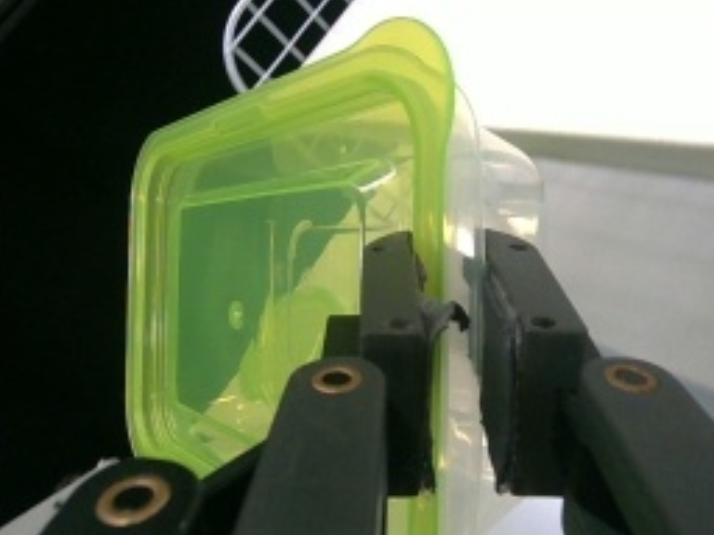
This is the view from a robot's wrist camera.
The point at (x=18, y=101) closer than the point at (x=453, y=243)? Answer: Nope.
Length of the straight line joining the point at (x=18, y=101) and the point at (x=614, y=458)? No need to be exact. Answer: Just about 1162 millimeters.
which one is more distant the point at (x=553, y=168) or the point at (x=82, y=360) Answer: The point at (x=82, y=360), it's more distant.
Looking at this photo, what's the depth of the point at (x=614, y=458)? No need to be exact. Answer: About 59 millimeters from the camera.
